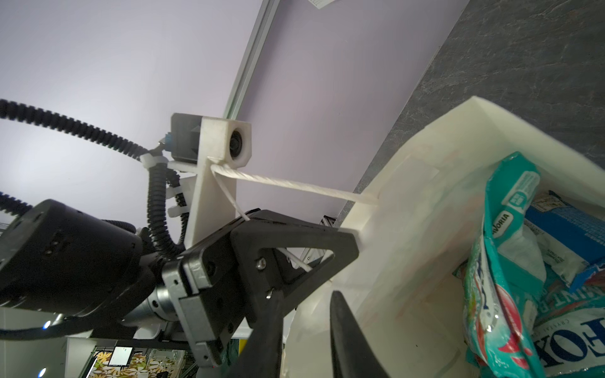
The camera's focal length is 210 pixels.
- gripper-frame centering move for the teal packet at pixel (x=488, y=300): right 11.1 centimetres; down 3.0 centimetres
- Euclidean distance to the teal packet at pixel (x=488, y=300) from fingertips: 11.7 centimetres
